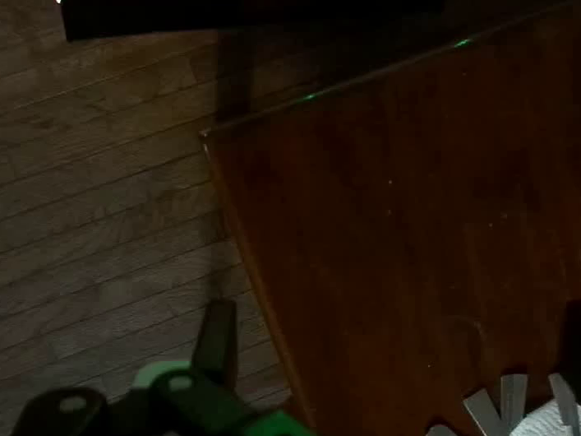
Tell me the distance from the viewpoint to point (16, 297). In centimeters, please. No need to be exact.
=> 42
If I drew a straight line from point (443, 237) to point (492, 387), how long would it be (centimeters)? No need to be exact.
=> 12
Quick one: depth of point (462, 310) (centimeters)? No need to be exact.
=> 43
